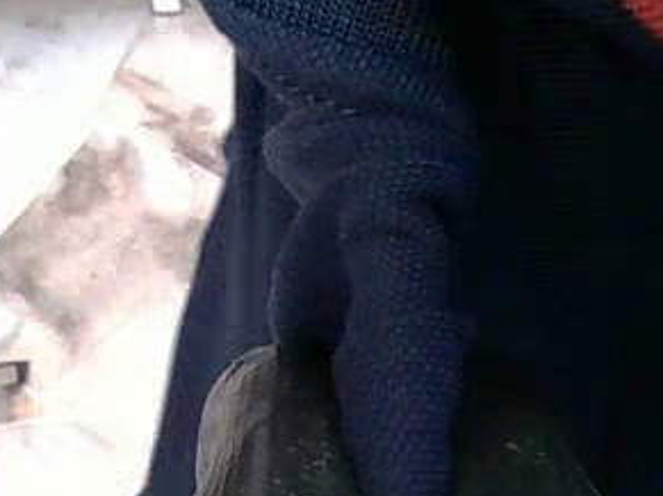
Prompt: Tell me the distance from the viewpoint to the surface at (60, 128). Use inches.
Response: Looks like 43.9 in.

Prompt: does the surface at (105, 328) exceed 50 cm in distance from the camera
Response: yep

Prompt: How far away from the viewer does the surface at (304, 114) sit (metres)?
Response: Estimated at 0.084 m.

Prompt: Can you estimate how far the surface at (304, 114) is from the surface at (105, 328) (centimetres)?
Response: Around 86.6 cm.

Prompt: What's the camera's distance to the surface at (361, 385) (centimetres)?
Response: I'd estimate 6.5 cm.

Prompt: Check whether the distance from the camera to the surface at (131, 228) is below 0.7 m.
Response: nope

